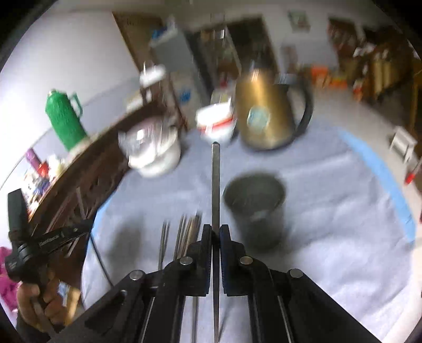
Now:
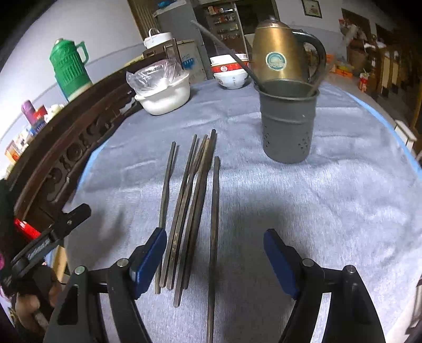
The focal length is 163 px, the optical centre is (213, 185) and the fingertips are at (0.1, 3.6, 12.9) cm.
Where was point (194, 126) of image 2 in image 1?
[182, 201]
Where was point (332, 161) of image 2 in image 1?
[305, 245]
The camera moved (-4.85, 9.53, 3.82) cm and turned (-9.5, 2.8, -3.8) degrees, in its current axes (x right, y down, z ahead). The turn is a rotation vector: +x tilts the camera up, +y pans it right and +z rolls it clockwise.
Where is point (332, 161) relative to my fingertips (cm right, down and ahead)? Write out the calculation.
In image 1: (305, 245)
Lens distortion: too large to triangulate
Estimated depth ≈ 18.4 cm
Right of the camera ≈ 17.0 cm
Down from the camera ≈ -3.5 cm
Offset = (right, down, depth) − fingertips = (17.0, -3.5, 18.4) − (0.1, 3.6, 12.9) = (16.9, -7.1, 5.5) cm
If I closed now, would that point be between the fingertips? no
